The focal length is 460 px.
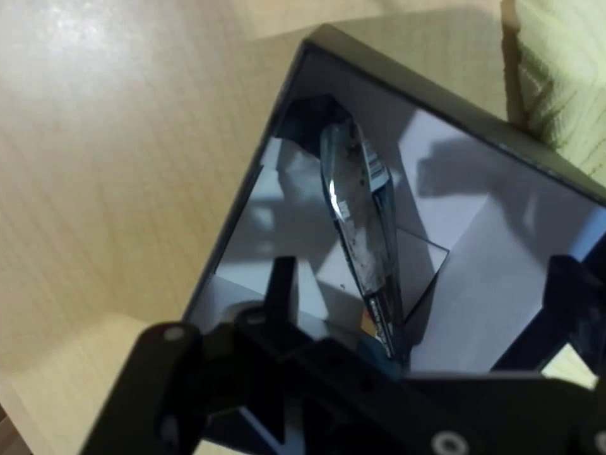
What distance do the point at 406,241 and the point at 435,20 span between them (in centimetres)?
11.2

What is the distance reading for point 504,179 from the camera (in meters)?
0.23

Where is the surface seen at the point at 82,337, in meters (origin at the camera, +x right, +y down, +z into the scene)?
(-0.142, 0.072, 0.312)

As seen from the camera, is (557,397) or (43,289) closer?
(557,397)

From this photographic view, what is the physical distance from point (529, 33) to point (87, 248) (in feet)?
0.85

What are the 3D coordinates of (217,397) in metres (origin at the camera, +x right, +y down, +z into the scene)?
(-0.021, 0.042, 0.116)

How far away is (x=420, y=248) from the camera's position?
0.26 m

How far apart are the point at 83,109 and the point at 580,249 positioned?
23.7cm

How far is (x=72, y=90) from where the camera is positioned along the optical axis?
0.24 metres

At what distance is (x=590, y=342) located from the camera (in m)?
0.13

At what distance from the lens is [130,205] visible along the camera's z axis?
266 mm

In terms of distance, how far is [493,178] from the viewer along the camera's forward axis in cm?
23.3

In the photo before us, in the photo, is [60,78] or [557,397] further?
[60,78]

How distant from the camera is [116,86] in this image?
0.24 meters

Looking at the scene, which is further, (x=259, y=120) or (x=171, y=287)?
(x=171, y=287)

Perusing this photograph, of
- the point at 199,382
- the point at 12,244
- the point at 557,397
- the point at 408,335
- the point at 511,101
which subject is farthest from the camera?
the point at 12,244

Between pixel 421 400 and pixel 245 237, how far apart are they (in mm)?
193

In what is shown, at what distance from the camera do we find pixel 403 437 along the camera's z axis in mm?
69

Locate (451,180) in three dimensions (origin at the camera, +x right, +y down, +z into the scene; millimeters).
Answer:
(77, -24, 236)

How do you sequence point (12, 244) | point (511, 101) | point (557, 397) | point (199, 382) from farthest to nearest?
point (12, 244), point (511, 101), point (199, 382), point (557, 397)

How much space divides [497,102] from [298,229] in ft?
0.40

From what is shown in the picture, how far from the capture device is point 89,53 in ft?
0.76

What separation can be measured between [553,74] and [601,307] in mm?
125
